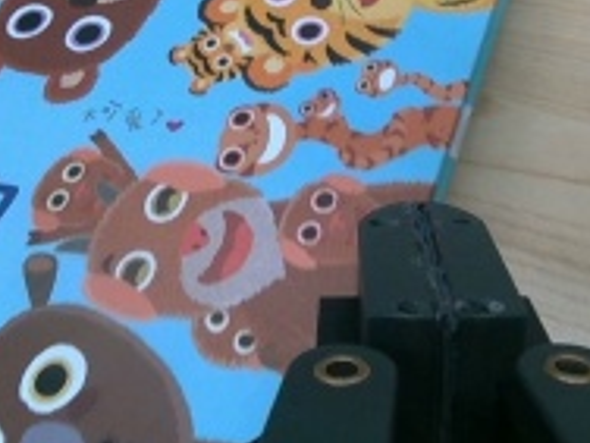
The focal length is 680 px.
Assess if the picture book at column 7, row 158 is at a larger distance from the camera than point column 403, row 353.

yes

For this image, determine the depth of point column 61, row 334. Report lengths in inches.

4.2 inches.

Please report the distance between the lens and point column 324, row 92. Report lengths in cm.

I'd say 12.0 centimeters.

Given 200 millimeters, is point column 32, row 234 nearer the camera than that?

yes

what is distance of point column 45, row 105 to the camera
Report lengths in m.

Roughly 0.137 meters.

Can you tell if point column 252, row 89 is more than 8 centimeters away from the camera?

yes

